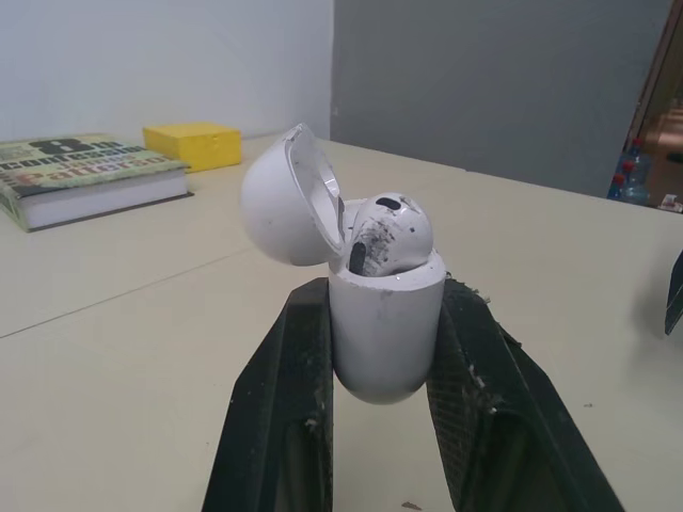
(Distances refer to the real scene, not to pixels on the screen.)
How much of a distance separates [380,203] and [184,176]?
472mm

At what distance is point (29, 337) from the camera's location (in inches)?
9.37

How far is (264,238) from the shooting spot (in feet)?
0.224

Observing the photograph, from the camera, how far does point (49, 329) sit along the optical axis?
0.246 m

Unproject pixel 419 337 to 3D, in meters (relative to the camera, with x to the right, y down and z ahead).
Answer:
(0.013, 0.014, 0.071)

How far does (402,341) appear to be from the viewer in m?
0.071

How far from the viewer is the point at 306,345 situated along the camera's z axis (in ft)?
0.218

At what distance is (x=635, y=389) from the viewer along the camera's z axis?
221mm

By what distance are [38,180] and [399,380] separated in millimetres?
467

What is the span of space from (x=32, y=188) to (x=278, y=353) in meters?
0.438

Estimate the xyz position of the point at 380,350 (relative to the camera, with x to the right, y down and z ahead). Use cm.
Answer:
(0.7, 1.6, 7.1)

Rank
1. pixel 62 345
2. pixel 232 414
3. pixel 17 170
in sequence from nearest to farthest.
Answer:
pixel 232 414 < pixel 62 345 < pixel 17 170

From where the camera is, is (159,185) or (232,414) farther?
(159,185)

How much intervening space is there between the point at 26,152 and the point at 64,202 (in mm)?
168

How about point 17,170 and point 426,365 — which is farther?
point 17,170

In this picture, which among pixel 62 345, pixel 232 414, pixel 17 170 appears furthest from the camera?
pixel 17 170

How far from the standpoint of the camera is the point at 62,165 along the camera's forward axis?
0.456 meters

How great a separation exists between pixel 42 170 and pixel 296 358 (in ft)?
1.639

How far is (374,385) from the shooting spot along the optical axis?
0.244 feet

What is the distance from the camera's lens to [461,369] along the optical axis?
64 mm

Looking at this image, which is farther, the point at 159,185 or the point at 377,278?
the point at 159,185

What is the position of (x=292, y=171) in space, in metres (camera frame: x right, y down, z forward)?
(-0.007, -0.013, 0.065)

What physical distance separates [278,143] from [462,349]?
0.045m
